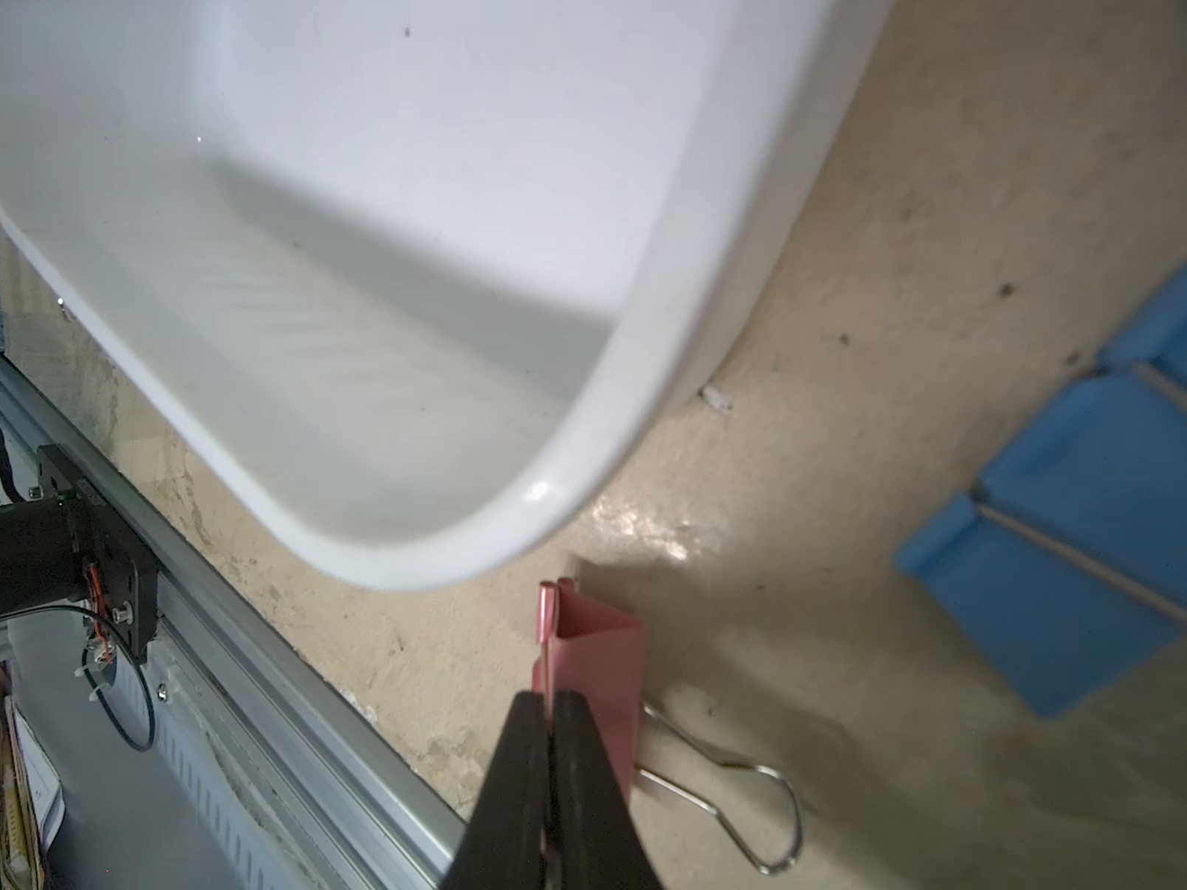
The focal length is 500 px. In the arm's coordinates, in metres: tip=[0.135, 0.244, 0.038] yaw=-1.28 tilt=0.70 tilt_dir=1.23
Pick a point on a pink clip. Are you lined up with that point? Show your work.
Pink clip: at (596, 655)
Where the gripper would land if lowered vertically: (619, 659)
Error right in the picture ≈ 0.004 m
Error up in the picture ≈ 0.010 m
Picture right, in the arm's axes = (cos(yaw), sin(yaw)) = (cos(-1.28), sin(-1.28)) = (0.287, -0.958)
Picture up, in the arm's axes = (-sin(yaw), cos(yaw)) = (0.958, 0.287)
Move = error right × picture right + error up × picture up = 0.004 × (0.287, -0.958) + 0.010 × (0.958, 0.287) = (0.011, -0.001) m
Goal = tip + move = (0.135, 0.244) + (0.011, -0.001) = (0.146, 0.243) m
Length of the move = √(0.011² + (-0.001)²) = 0.011 m
Lined up (within 0.02 m)? 0.011 < 0.02, so yes
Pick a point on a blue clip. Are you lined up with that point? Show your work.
Blue clip: at (1107, 540)
Where the gripper would land if lowered vertically: (619, 659)
Error right in the picture ≈ 0.075 m
Error up in the picture ≈ 0.041 m
Picture right, in the arm's axes = (cos(yaw), sin(yaw)) = (cos(-1.28), sin(-1.28)) = (0.287, -0.958)
Picture up, in the arm's axes = (-sin(yaw), cos(yaw)) = (0.958, 0.287)
Move = error right × picture right + error up × picture up = 0.075 × (0.287, -0.958) + 0.041 × (0.958, 0.287) = (0.061, -0.060) m
Goal = tip + move = (0.135, 0.244) + (0.061, -0.060) = (0.196, 0.184) m
Length of the move = √(0.061² + (-0.060)²) = 0.086 m
Lined up (within 0.02 m)? 0.086 ≥ 0.02, so no
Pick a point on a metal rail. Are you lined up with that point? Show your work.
Metal rail: at (251, 630)
Where the gripper would land if lowered vertically: (619, 659)
Error right in the picture ≈ -0.191 m
Error up in the picture ≈ -0.043 m, ignoring height (the point only appears above the landing spot because of the viewpoint)
Picture right, in the arm's axes = (cos(yaw), sin(yaw)) = (cos(-1.28), sin(-1.28)) = (0.287, -0.958)
Picture up, in the arm's axes = (-sin(yaw), cos(yaw)) = (0.958, 0.287)
Move = error right × picture right + error up × picture up = -0.191 × (0.287, -0.958) + (-0.043) × (0.958, 0.287) = (-0.096, 0.171) m
Goal = tip + move = (0.135, 0.244) + (-0.096, 0.171) = (0.039, 0.415) m
Length of the move = √((-0.096)² + 0.171²) = 0.196 m
Lined up (within 0.02 m)? 0.196 ≥ 0.02, so no
